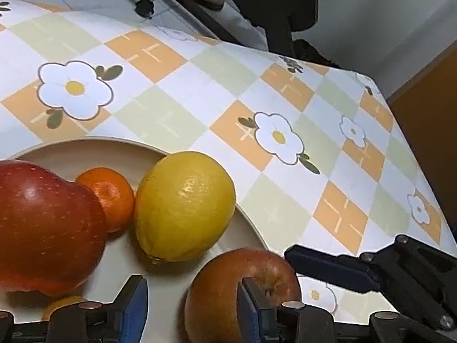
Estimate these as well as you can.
<question>How wide is the lemon at column 187, row 198 where the fingers would close on it?
(A) 54 mm
(B) 100 mm</question>
<answer>A</answer>
<question>What is the distance between the lemon at column 187, row 198 and the big red fruit at column 35, row 228, measured point to point?
(A) 82 mm
(B) 40 mm
(C) 166 mm
(D) 340 mm</question>
<answer>A</answer>
<question>From where this photo was taken, how far away is the lemon at column 187, row 198?
(A) 218 mm
(B) 122 mm</question>
<answer>A</answer>
<question>From the camera, how far is the orange at column 108, row 184?
(A) 359 mm
(B) 144 mm
(C) 227 mm</question>
<answer>C</answer>
<question>Checking: how far is the big red fruit at column 35, row 228 from my camera right now?
(A) 166 mm
(B) 97 mm</question>
<answer>A</answer>
